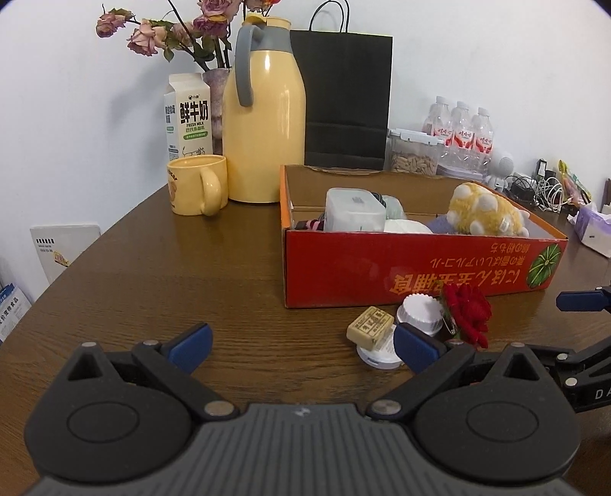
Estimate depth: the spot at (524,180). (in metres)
0.599 metres.
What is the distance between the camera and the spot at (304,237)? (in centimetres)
19.7 centimetres.
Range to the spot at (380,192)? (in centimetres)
42.2 centimetres.
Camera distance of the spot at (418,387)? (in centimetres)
6.7 centimetres.
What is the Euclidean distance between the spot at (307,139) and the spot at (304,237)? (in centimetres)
40.9 centimetres.
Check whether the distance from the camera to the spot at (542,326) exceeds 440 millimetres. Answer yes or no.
No.
